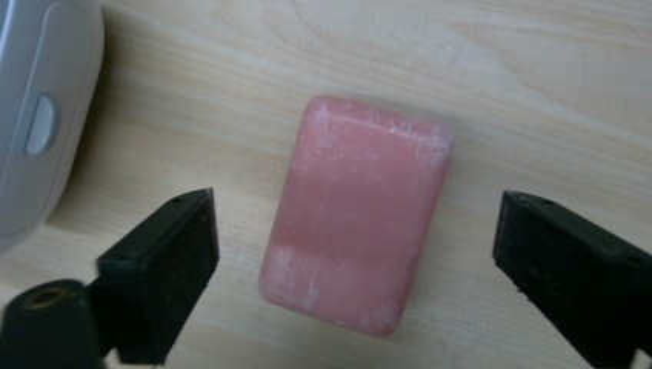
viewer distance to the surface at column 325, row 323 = 14.3 cm
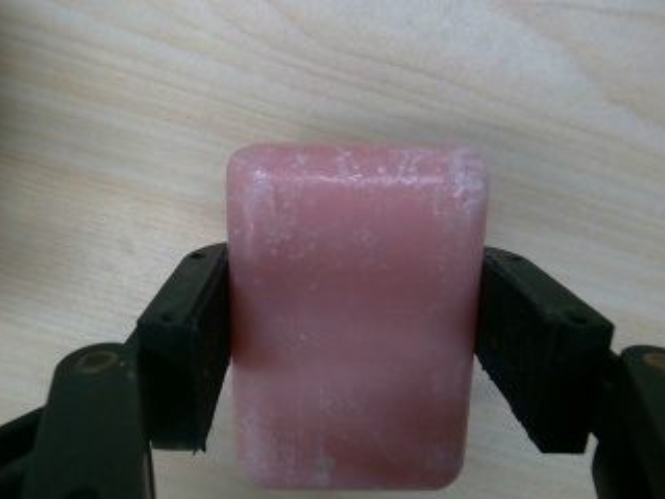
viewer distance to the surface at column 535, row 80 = 12.0 cm
